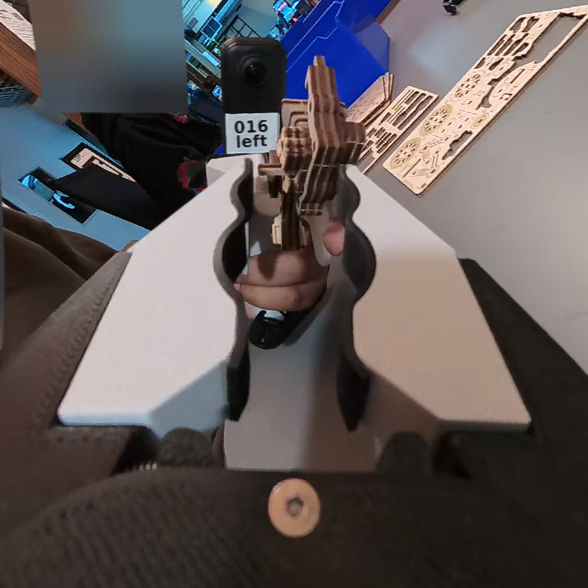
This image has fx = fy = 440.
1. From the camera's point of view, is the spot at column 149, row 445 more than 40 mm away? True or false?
true
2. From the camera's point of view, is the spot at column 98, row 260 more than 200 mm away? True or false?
true
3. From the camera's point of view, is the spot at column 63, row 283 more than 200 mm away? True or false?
true
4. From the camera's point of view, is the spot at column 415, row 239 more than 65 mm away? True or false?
true
